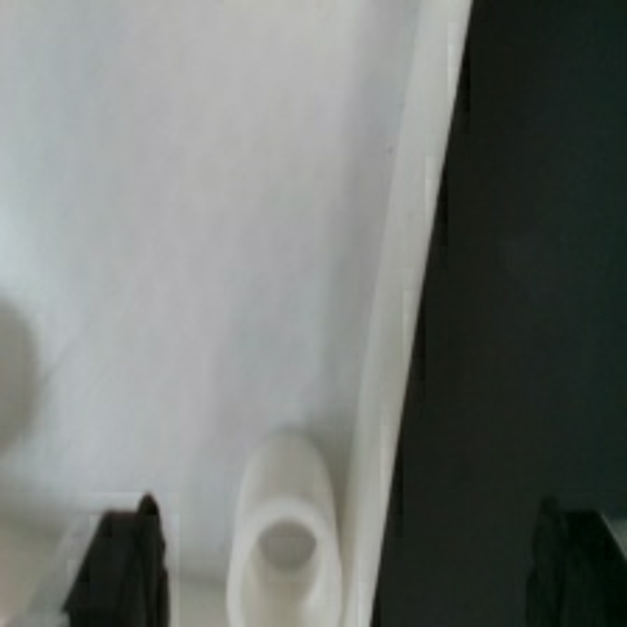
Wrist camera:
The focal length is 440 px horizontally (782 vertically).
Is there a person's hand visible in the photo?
No, none is visible

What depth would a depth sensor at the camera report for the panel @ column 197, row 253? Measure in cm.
14.0 cm

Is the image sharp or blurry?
Blurry and soft

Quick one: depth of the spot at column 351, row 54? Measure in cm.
13.5 cm

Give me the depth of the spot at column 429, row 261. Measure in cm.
14.6 cm

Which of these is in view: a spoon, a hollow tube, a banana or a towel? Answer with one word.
Tube

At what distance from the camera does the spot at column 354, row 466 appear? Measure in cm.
14.6 cm

